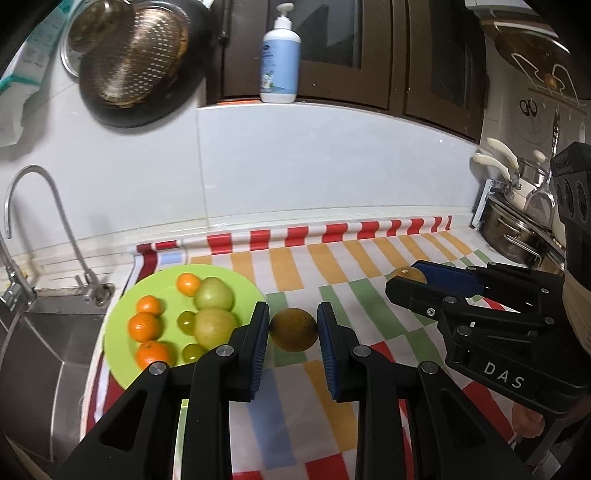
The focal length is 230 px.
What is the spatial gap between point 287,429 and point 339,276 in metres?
0.239

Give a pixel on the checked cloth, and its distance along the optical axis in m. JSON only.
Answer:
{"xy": [369, 266], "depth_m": 0.374}

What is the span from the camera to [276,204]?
387 mm

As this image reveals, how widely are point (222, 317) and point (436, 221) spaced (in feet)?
1.688

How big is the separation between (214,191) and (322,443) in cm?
37.0

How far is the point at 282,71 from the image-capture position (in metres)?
0.263

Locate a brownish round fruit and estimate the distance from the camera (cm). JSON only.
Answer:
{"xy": [293, 329], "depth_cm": 11.4}

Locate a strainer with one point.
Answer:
[136,59]

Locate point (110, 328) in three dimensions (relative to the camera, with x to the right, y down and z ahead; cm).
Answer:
(-23.2, 9.9, 20.7)

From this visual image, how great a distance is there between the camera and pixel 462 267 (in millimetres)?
378

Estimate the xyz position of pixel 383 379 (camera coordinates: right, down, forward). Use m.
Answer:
(0.030, 0.043, 0.062)

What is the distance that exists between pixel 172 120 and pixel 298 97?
22.4 centimetres

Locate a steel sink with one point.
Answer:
(44, 332)

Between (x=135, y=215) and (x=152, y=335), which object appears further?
(x=135, y=215)

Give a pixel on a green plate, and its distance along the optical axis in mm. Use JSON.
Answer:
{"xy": [122, 354], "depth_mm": 187}

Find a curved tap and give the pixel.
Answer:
[56,195]

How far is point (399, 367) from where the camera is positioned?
0.072m

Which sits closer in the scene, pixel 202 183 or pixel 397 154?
pixel 202 183

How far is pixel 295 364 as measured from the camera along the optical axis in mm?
226

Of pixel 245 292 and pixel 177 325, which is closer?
pixel 177 325

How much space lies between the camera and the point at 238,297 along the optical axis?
289 mm

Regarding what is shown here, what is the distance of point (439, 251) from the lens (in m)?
0.423

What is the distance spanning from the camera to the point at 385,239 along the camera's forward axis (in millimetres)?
448
